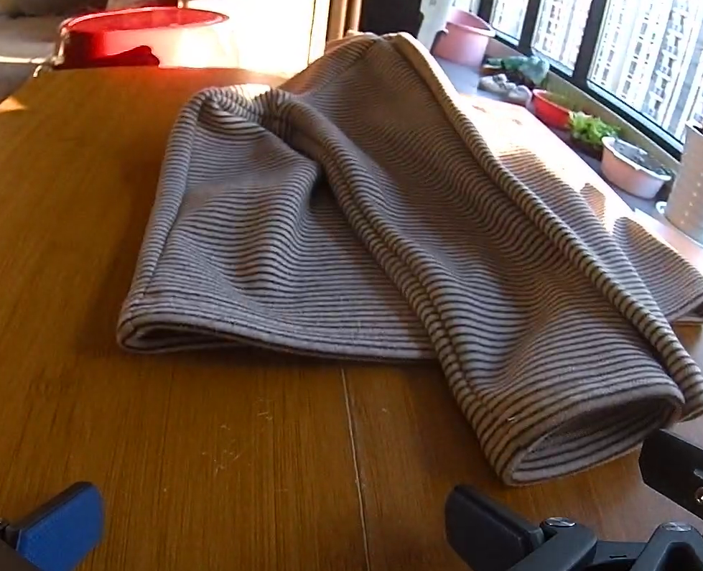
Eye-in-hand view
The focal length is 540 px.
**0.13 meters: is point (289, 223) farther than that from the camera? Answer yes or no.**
yes

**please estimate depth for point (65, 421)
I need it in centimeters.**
15.9 centimeters

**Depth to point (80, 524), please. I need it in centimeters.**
10.4 centimeters

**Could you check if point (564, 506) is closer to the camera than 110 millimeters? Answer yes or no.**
no

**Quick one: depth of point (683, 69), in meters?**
2.045 meters

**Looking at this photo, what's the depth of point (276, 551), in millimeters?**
139 millimeters

